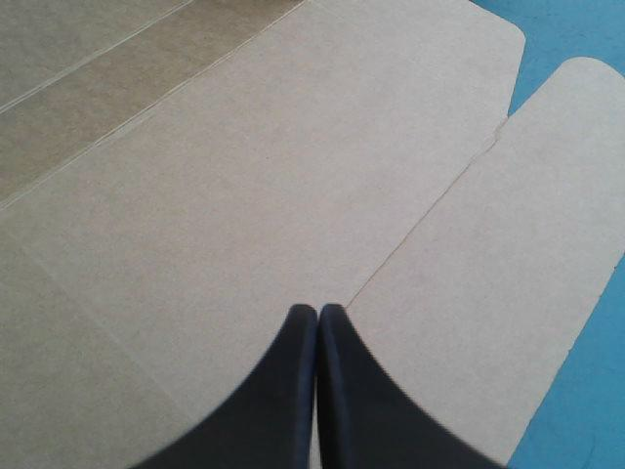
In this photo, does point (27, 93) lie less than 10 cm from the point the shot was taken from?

no

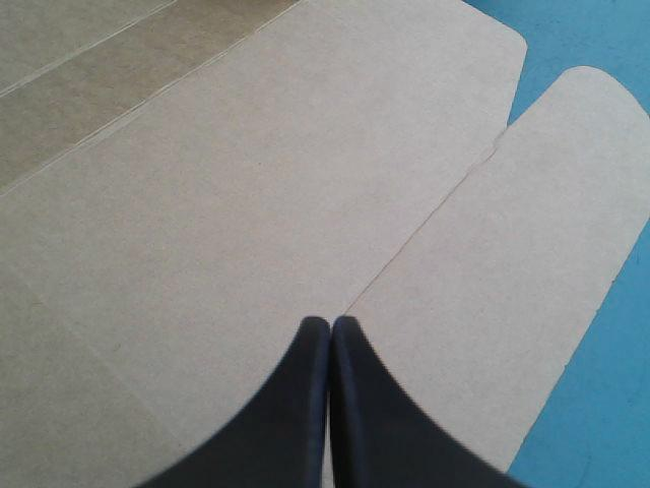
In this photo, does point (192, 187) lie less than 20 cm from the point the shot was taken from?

no

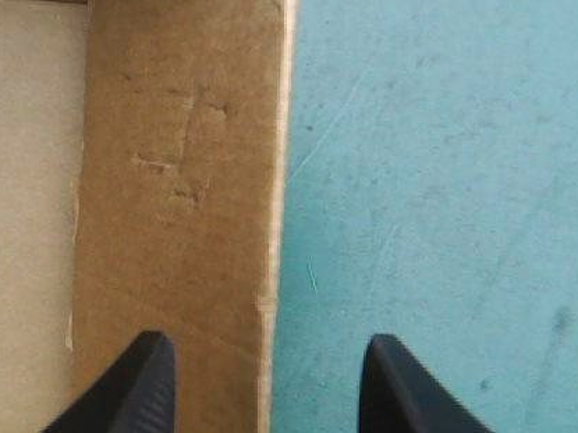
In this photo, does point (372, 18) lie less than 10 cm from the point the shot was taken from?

no

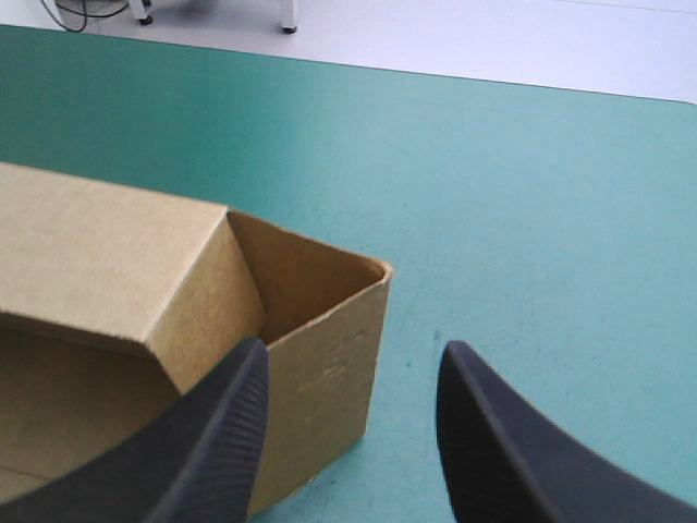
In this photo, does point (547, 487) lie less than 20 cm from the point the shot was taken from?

yes

